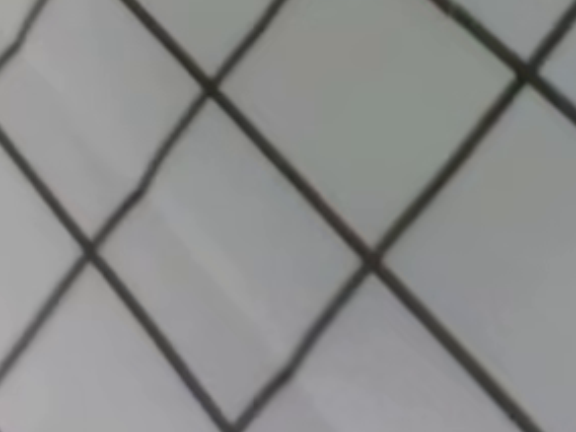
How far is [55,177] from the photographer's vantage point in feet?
0.773

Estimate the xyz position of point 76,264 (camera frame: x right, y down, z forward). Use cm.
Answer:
(-3.9, 0.9, 23.0)

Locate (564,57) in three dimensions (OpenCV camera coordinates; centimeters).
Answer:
(4.3, -2.4, 18.7)

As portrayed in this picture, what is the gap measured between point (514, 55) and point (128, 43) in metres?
0.077

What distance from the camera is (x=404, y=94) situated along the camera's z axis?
7.83 inches

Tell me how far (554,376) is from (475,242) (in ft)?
0.078

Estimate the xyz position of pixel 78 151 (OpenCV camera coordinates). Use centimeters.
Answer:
(-3.9, -1.2, 23.3)

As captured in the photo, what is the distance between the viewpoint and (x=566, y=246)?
0.181 meters

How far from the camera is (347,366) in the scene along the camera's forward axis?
19.7 centimetres

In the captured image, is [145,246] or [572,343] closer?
[572,343]

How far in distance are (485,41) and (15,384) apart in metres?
0.107

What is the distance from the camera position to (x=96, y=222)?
0.229 meters

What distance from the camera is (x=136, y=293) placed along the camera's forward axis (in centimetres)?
22.2

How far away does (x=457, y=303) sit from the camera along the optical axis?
0.621ft

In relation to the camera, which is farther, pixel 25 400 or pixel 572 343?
pixel 25 400

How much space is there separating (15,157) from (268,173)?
58 millimetres

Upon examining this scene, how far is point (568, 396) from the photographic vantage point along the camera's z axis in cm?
17.8

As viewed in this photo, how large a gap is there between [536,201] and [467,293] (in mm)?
18

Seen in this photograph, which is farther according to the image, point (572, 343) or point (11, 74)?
point (11, 74)

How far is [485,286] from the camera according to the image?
0.187 metres

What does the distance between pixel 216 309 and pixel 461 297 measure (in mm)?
45
